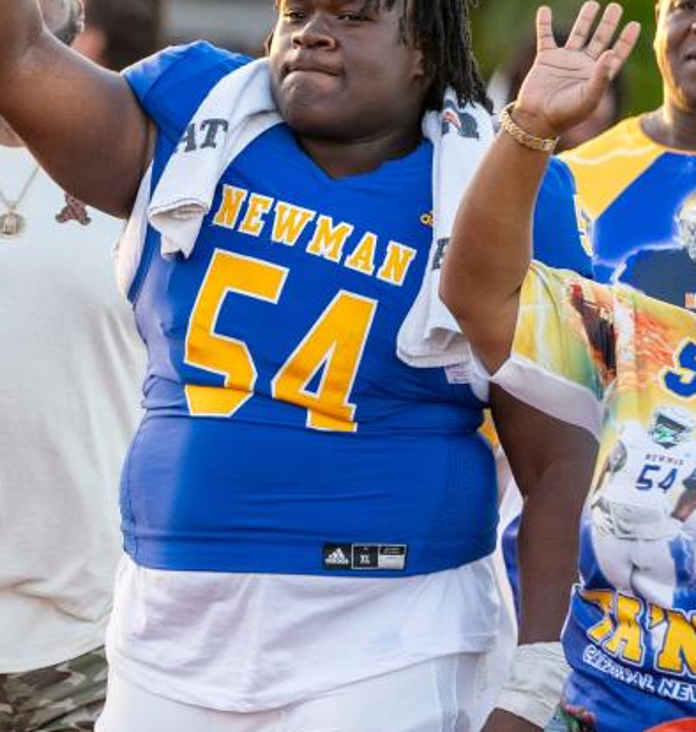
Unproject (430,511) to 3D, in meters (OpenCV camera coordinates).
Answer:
(0.12, 0.21, 9.61)

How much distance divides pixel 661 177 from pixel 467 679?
1795 millimetres

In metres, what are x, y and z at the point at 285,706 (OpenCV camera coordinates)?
(-0.09, 0.49, 9.45)

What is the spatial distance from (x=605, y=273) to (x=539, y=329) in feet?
6.11

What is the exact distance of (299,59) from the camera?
9563mm

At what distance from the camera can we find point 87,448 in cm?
1098

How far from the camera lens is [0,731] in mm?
10706

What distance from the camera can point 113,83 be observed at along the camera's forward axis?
9.58m

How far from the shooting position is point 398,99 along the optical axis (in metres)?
9.67

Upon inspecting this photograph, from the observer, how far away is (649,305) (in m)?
9.32

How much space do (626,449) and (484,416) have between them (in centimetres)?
74

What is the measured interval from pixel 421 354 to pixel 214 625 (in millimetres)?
499

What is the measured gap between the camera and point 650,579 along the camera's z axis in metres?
9.00

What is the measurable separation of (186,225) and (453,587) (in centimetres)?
73

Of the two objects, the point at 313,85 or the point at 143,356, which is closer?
the point at 313,85

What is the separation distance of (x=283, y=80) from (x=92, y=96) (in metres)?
0.32

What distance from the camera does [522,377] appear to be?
9.26 meters

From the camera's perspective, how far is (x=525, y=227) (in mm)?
8921

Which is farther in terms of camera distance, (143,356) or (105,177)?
(143,356)

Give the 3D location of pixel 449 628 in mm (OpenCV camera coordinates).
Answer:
(151, 389, 9664)
